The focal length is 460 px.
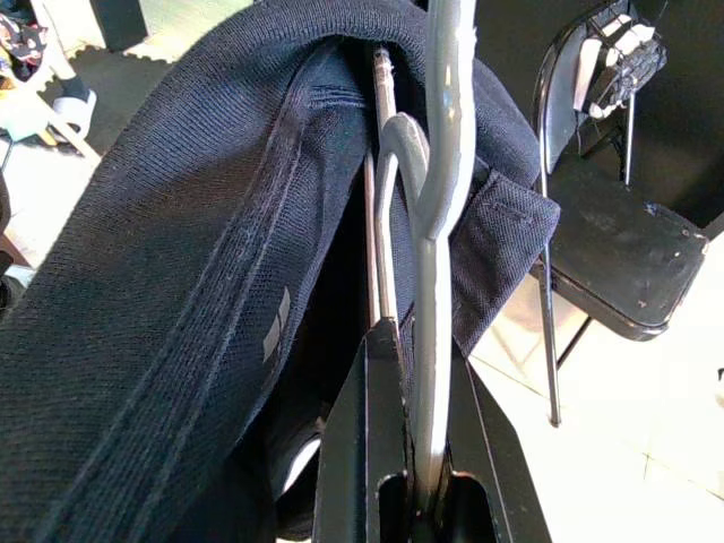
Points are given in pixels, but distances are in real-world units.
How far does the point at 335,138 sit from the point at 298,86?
0.016 meters

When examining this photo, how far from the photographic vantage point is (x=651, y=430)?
107.3cm

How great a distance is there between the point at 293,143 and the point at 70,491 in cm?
7.8

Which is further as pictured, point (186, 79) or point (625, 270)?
point (625, 270)

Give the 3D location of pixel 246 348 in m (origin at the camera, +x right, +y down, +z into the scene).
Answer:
(-0.020, 0.014, 0.080)

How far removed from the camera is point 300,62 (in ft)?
0.358

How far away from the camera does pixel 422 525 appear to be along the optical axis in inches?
2.43

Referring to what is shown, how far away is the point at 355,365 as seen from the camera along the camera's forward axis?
77 mm

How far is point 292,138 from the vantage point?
10.7cm

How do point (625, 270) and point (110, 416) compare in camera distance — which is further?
point (625, 270)

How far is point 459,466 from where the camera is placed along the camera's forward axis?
0.061 metres

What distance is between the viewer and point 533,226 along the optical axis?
0.145 m

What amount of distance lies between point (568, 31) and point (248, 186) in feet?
2.596

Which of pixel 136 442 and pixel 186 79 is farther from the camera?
pixel 186 79

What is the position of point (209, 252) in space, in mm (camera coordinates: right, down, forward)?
(-28, -3, 84)

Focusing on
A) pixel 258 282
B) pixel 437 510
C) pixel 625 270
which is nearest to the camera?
pixel 437 510

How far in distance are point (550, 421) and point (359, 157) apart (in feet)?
3.635

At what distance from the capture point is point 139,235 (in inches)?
3.57

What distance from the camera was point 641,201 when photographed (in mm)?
954

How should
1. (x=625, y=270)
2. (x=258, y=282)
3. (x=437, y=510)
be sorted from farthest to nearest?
1. (x=625, y=270)
2. (x=258, y=282)
3. (x=437, y=510)

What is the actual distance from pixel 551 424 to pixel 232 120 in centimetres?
113.7

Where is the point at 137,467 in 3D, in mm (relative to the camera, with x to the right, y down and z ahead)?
(-33, 29, 66)
